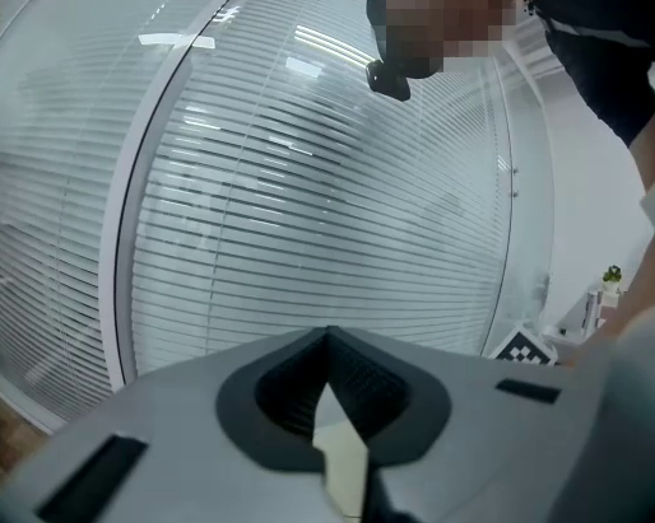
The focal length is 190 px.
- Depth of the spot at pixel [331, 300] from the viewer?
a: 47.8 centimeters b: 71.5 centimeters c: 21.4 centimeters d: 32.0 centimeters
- d
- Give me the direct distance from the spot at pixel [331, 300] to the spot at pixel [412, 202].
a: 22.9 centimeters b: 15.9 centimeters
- a
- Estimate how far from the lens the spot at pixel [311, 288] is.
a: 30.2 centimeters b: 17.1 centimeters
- a
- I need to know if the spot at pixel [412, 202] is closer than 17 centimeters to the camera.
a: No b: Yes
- a
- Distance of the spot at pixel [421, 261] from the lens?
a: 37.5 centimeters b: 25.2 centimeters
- a
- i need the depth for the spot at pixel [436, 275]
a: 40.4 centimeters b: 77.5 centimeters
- a
